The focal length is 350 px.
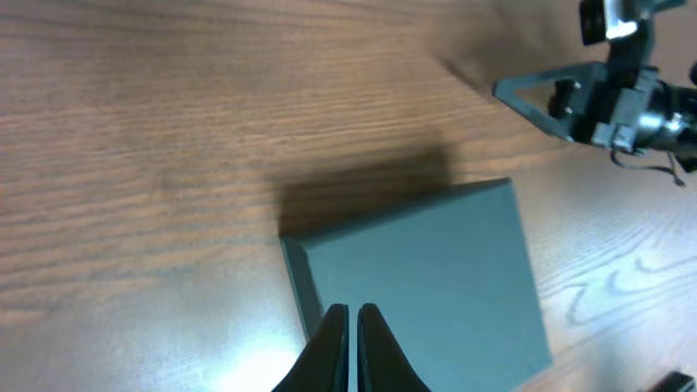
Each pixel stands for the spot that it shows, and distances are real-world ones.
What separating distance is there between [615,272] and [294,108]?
0.515 meters

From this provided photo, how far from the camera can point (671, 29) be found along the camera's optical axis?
0.585m

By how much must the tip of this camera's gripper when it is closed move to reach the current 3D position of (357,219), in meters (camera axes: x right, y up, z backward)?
(0.006, 0.014, -0.204)

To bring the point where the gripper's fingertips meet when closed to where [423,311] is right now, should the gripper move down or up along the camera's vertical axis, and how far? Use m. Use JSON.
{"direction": "down", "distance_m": 0.056}

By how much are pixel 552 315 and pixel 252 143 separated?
42.8cm

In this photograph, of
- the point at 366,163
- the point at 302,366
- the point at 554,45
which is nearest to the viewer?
the point at 302,366

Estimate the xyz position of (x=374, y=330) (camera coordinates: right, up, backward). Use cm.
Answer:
(0.5, -2.8, -7.5)

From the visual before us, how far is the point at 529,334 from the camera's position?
32.1cm

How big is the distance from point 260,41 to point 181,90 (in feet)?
0.268

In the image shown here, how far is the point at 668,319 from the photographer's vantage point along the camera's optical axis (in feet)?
1.852

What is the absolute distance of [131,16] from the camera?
272 millimetres

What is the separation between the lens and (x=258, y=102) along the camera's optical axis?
310 millimetres

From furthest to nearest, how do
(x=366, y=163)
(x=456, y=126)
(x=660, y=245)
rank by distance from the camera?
(x=660, y=245)
(x=456, y=126)
(x=366, y=163)

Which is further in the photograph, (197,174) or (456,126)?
(456,126)

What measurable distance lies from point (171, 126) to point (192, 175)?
1.65 inches

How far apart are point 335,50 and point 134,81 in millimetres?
176

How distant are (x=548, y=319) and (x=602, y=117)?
11.12 inches

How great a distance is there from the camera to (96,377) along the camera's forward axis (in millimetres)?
257

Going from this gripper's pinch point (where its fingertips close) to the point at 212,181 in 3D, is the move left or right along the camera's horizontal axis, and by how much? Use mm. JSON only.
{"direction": "left", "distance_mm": 114}

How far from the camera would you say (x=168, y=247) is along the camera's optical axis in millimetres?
278

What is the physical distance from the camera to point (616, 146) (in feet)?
0.917

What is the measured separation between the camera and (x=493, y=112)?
42.1cm

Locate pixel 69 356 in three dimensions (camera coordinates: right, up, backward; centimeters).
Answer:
(-20.3, -11.5, -25.1)

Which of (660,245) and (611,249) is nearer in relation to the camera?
(611,249)

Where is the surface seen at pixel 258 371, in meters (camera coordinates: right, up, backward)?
(-0.081, -0.152, -0.304)

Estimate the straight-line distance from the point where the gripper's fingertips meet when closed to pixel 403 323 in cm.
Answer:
18.7
